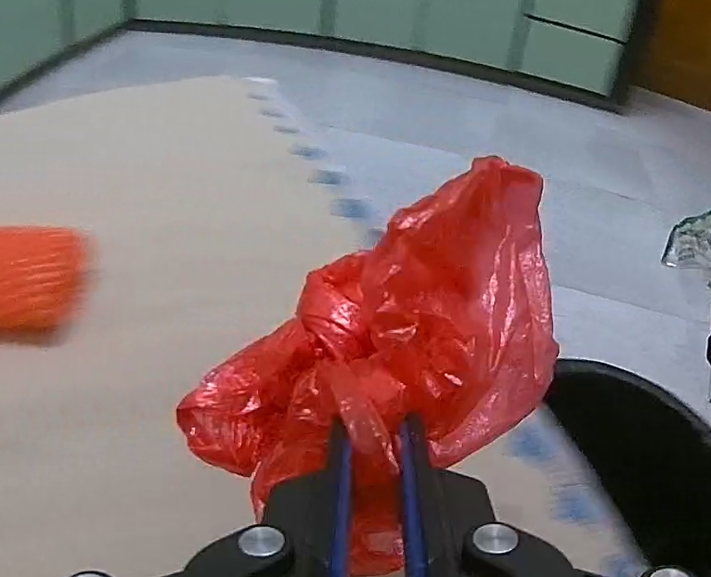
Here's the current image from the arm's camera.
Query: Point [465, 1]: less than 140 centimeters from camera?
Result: no
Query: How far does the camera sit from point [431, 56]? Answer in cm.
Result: Somewhere near 201.3 centimeters.
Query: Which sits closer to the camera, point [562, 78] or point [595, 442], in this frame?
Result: That's point [595, 442].
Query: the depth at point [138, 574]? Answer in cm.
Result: Close to 17.7 centimeters.
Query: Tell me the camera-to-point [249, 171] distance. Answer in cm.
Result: Looks like 38.2 centimeters.
